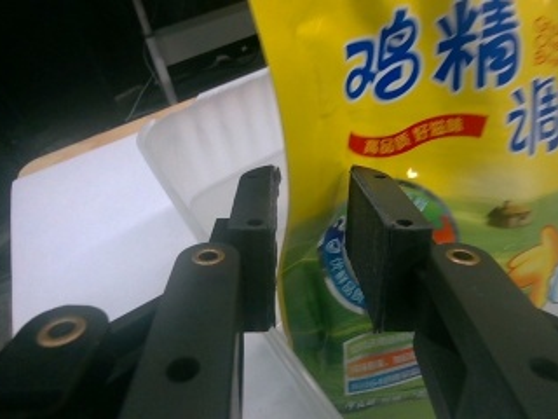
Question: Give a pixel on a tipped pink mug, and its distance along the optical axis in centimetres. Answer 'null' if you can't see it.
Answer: null

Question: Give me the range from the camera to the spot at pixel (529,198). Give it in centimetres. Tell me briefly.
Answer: 10.6 centimeters from the camera.

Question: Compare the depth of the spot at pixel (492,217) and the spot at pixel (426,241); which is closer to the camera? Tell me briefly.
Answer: The spot at pixel (426,241), by the look of it.

